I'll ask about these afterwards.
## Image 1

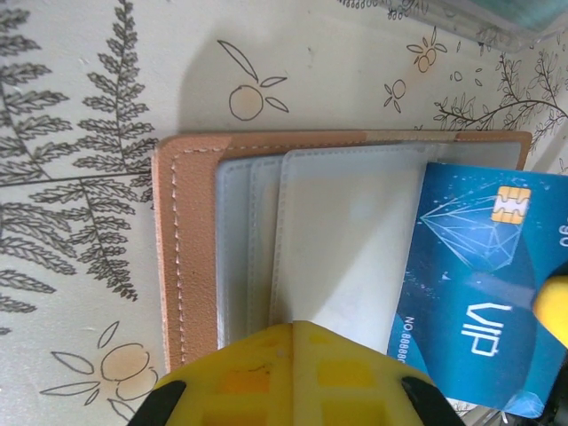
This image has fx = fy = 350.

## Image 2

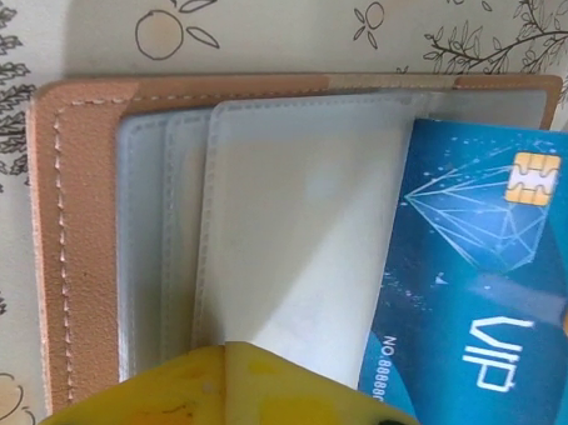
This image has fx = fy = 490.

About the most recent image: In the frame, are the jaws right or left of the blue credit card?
Left
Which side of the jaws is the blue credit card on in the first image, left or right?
Right
